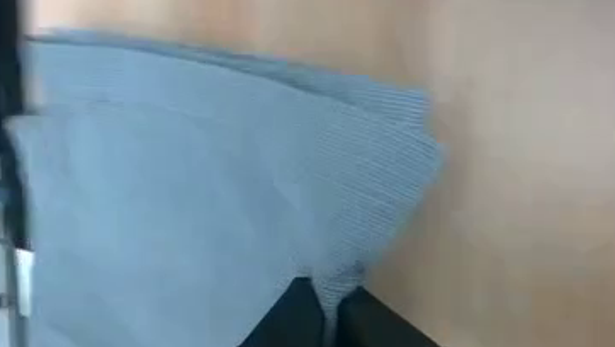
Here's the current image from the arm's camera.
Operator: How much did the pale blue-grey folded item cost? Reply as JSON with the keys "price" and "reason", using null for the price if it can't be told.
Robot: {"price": null, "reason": "The photo doesn't show what the item cost."}
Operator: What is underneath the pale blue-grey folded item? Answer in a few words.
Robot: A light brown, wood-like surface
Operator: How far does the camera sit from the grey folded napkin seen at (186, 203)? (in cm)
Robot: ~14.4 centimetres.
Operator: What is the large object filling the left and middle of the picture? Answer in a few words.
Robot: A folded cloth or napkin
